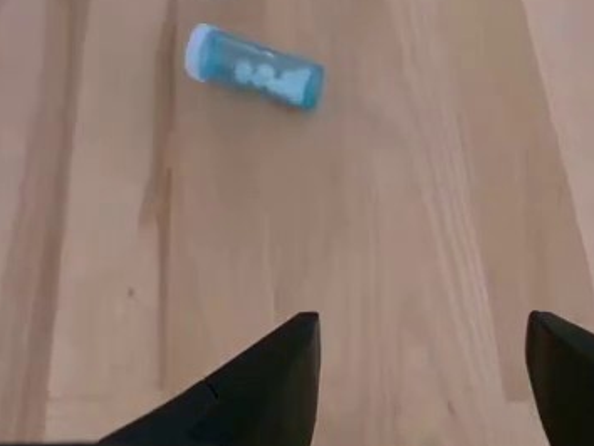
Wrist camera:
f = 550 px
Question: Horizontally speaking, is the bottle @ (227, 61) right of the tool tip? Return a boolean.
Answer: false

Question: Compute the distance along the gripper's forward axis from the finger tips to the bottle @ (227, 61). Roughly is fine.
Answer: 18cm or so.

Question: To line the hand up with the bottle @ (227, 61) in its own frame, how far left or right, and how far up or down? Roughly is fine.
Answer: Shift 8cm to the left and 4cm up.

